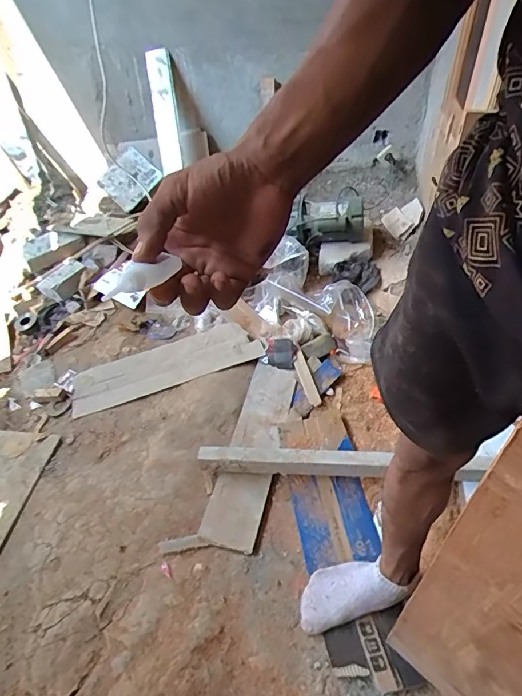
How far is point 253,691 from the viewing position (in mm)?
806

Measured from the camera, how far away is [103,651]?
2.736ft

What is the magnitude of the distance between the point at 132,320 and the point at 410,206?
3.764 ft

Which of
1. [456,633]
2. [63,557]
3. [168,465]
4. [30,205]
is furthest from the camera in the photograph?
[30,205]

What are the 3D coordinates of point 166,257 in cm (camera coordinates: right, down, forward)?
(-7.2, -6.9, 34.6)

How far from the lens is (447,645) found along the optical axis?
1.704 ft

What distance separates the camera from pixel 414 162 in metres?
1.921

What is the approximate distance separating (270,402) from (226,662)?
60.7 centimetres

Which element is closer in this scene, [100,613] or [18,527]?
[100,613]

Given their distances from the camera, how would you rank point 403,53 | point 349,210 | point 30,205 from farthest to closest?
point 30,205 → point 349,210 → point 403,53

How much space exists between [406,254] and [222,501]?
45.00 inches

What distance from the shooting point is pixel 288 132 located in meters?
0.348

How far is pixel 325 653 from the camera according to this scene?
0.861 m

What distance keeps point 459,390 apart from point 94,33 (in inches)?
67.16

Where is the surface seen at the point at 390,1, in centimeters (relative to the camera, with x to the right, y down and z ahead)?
(9.5, -25.5, 33.2)

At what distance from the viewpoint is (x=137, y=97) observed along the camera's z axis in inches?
71.91

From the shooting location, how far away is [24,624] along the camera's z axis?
920 mm

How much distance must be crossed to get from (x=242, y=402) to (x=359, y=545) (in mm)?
463

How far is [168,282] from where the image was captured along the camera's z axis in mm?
341

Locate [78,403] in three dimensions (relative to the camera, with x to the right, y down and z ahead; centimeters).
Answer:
(-53.1, 16.1, 132.3)

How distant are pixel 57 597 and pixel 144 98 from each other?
5.869 feet

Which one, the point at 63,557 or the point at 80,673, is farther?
the point at 63,557

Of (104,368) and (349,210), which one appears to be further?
(349,210)
